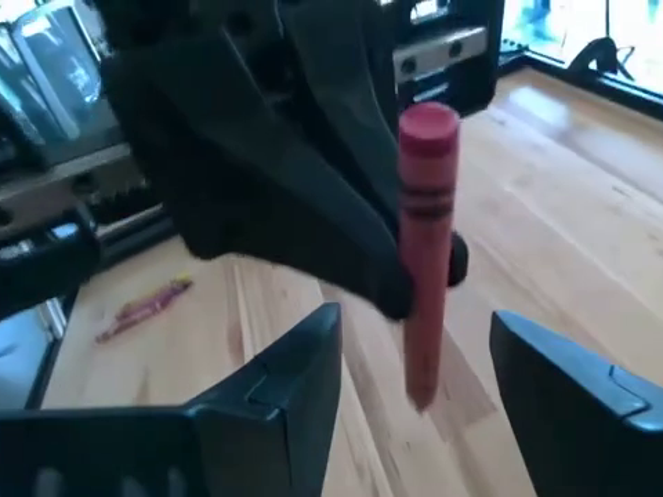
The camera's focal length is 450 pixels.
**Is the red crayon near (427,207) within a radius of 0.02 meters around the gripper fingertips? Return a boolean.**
False

